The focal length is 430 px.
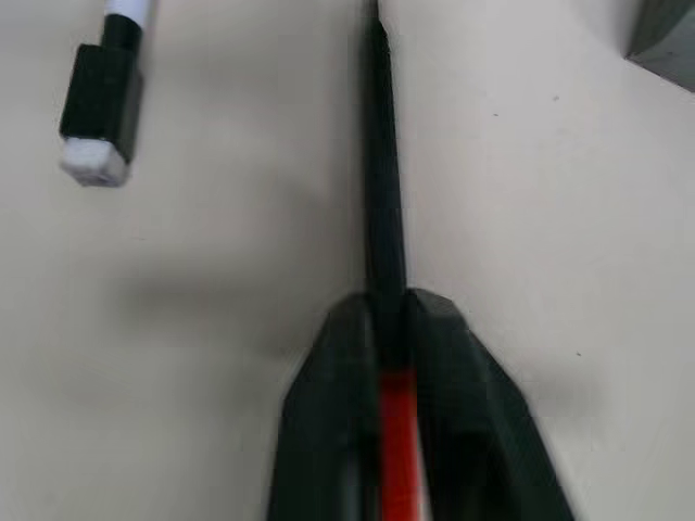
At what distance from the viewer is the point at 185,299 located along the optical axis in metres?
0.11

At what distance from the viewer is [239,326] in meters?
0.11

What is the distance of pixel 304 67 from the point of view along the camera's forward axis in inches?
4.68

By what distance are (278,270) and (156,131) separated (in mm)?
50

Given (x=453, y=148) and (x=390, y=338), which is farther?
(x=453, y=148)

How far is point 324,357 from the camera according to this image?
7.2 centimetres

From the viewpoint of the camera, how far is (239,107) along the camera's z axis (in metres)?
0.12

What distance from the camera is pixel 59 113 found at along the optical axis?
11.1 centimetres

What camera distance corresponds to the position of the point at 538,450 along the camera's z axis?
60mm

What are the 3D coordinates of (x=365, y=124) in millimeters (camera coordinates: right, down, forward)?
(4, -36, 111)

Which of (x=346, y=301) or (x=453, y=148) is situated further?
(x=453, y=148)

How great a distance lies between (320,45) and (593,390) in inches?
4.85

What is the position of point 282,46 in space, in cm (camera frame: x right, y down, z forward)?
(-1.9, -6.1, 12.0)

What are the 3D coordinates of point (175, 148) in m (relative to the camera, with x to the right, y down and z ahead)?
(-0.047, -0.031, 0.113)

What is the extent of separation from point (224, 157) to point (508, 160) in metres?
0.08

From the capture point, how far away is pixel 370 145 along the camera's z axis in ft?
0.34

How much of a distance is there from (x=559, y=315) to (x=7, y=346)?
144mm

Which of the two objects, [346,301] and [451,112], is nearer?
[346,301]

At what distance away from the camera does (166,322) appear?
0.346ft

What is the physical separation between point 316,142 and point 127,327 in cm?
6.8

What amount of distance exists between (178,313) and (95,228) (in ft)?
0.10
